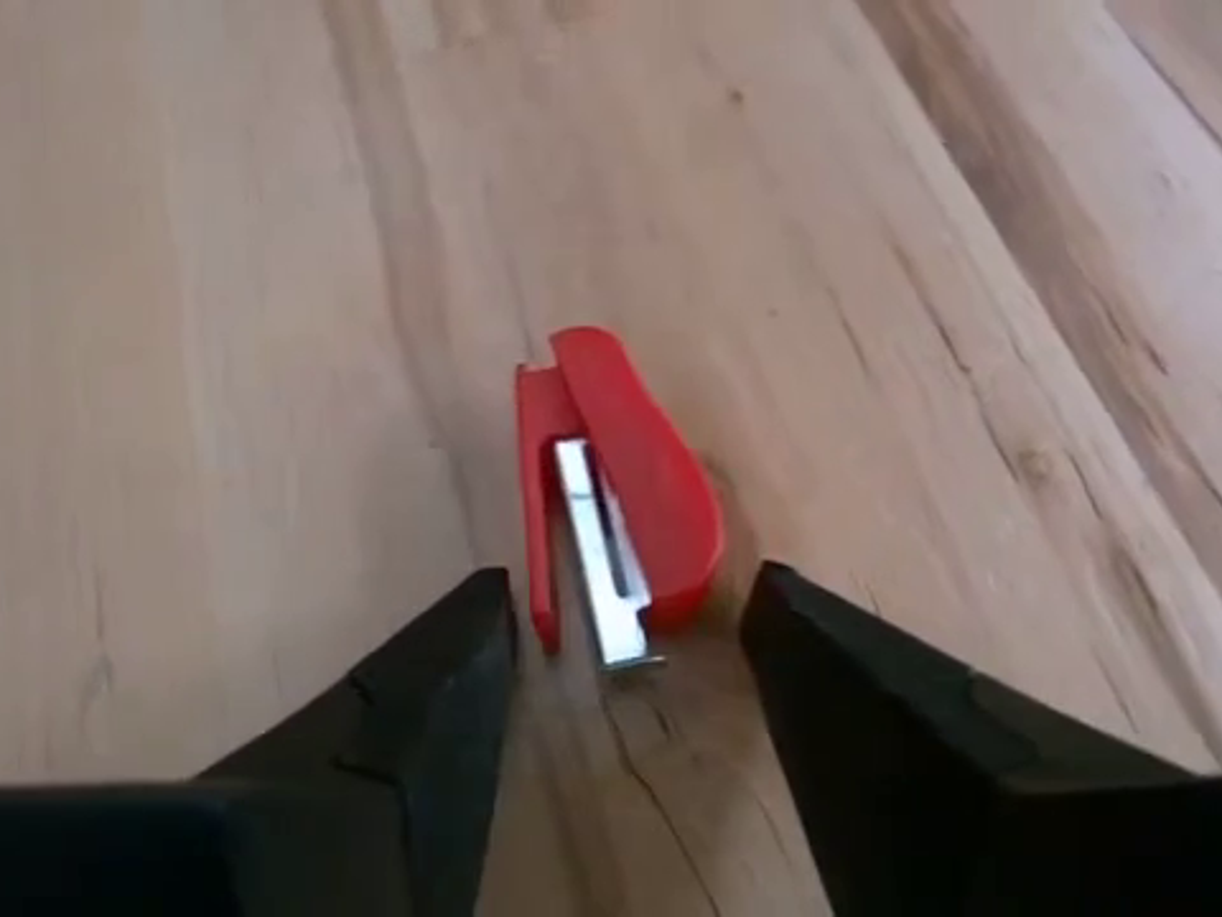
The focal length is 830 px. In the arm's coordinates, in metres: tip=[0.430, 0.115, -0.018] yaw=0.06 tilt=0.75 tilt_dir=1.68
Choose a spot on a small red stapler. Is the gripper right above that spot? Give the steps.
Small red stapler: pixel (622, 510)
Where the gripper would land: (644, 599)
Gap right in the image ≈ -0.004 m
Gap up in the image ≈ 0.005 m
Image right, in the arm's axes = (cos(yaw), sin(yaw)) = (cos(0.06), sin(0.06)) = (0.998, 0.060)
Image up, in the arm's axes = (-sin(yaw), cos(yaw)) = (-0.060, 0.998)
Move = gap right * image right + gap up * image up = -0.004 * (0.998, 0.060) + 0.005 * (-0.060, 0.998) = (-0.004, 0.005) m
Goal = tip + move = (0.430, 0.115) + (-0.004, 0.005) = (0.426, 0.120) m
Distance to move = sqrt((-0.004)^2 + 0.005^2) = 0.006 m
Lined up (within 0.02 m)? 0.006 < 0.02, so yes
